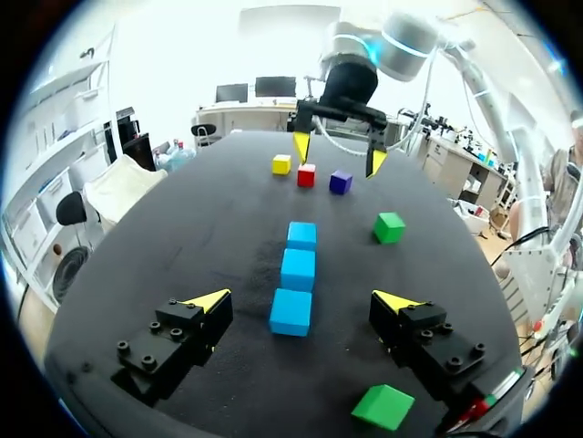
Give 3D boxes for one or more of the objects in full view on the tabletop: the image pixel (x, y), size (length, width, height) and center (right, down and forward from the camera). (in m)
1. blue cube: [291, 309], [0.032, 0.030, 0.029], [-0.001, 0.081, 0.145] m

